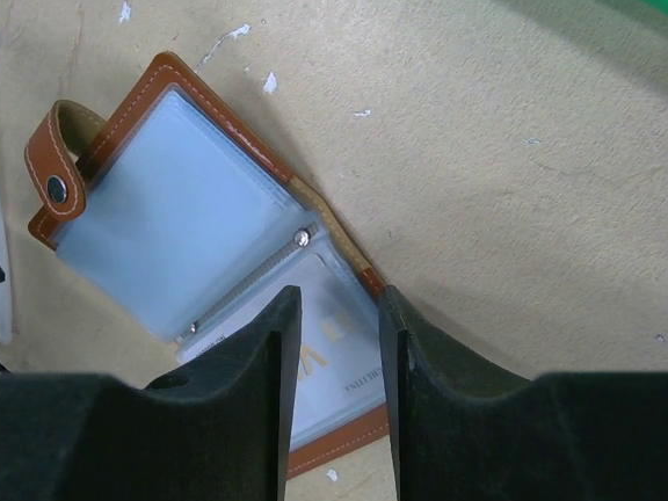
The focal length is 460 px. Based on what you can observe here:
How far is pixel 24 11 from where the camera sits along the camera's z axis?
20.0cm

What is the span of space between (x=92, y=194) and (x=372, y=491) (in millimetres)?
165

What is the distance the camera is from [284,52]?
0.159 metres

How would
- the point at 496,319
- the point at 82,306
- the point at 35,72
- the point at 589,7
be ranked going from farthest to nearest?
the point at 82,306 → the point at 35,72 → the point at 496,319 → the point at 589,7

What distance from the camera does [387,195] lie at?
0.517 ft

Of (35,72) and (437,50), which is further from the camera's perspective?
(35,72)

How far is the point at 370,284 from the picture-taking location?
0.161m

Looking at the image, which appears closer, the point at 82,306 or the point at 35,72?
the point at 35,72

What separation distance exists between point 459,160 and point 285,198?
0.193ft

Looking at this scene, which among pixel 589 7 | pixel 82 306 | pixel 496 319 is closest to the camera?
pixel 589 7

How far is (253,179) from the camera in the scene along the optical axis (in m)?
0.154

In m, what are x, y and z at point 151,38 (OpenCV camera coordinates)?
(-0.072, -0.083, 0.178)

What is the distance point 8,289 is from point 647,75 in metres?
0.308

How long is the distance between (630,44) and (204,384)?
136 millimetres

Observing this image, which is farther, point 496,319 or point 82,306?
point 82,306

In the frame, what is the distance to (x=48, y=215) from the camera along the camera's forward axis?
18.2cm

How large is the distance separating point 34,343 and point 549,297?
0.890ft

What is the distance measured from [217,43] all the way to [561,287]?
148 mm

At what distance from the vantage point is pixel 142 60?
183mm

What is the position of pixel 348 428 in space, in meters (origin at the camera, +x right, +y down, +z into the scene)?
(0.006, 0.068, 0.175)

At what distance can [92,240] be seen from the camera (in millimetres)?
181

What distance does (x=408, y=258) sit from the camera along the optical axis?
0.527 feet

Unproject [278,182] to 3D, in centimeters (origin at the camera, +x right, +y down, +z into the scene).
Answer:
(-1.9, -2.3, 15.7)
